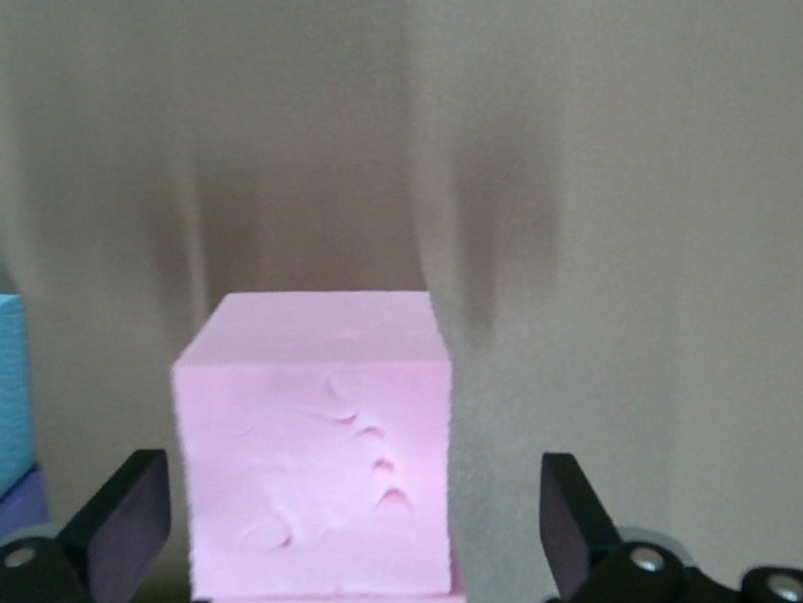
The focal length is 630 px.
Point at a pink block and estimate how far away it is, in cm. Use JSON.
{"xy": [315, 393], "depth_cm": 13.3}
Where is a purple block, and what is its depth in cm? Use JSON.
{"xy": [21, 507], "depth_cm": 19.6}
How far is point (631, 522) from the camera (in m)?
0.215
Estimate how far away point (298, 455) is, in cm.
13.6
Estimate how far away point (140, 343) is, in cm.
19.7
